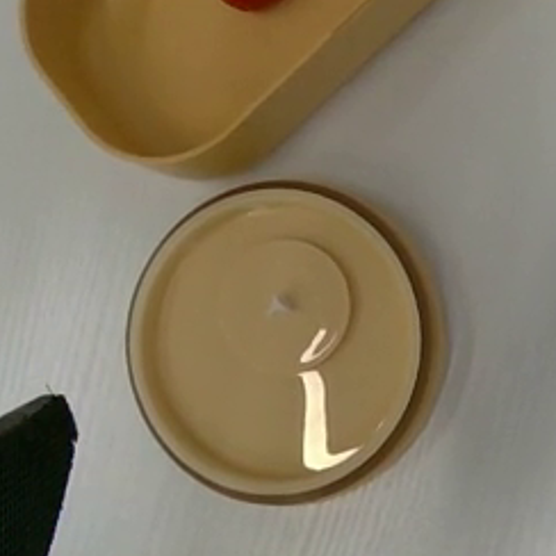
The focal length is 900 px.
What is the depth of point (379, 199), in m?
0.31
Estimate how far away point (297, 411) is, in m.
0.30
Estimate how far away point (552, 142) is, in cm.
30.2
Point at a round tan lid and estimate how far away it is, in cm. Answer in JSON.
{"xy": [283, 320], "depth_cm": 30.7}
